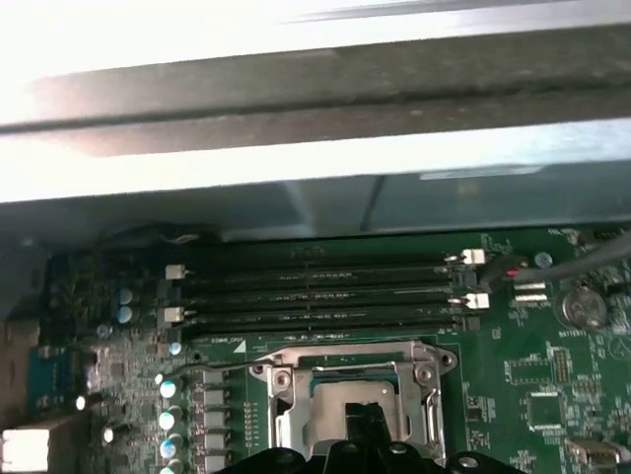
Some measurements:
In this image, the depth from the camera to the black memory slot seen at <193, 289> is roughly 19.9 cm.
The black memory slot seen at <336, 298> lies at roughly 19.6 cm from the camera.
